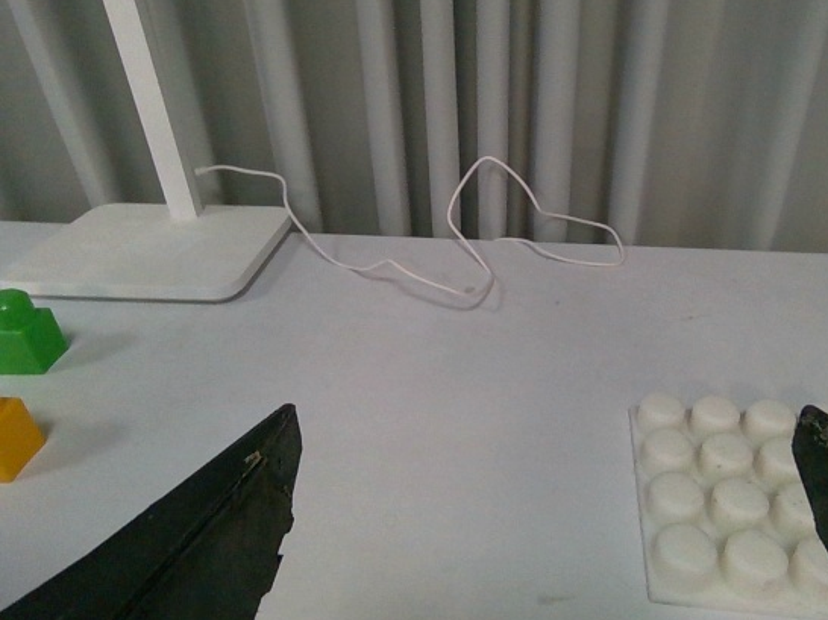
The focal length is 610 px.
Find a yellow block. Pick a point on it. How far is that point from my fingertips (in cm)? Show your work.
Where the fingertips would meet: at (533, 420), depth ≈ 10.0 cm
Yellow block: at (21, 437), depth ≈ 35.1 cm
Forward = object depth - fingertip depth = 35.1 - 10.0 = 25.1 cm
Right of the fingertips ≈ -28.0 cm
Down from the fingertips ≈ 6.7 cm
Total distance = sqrt(forward^2 + right^2 + down^2) = sqrt(25.1^2 + (-28.0)^2 + 6.7^2) = 38.2 cm
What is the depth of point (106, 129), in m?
0.640
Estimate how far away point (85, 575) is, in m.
0.063
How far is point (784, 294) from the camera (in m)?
0.515
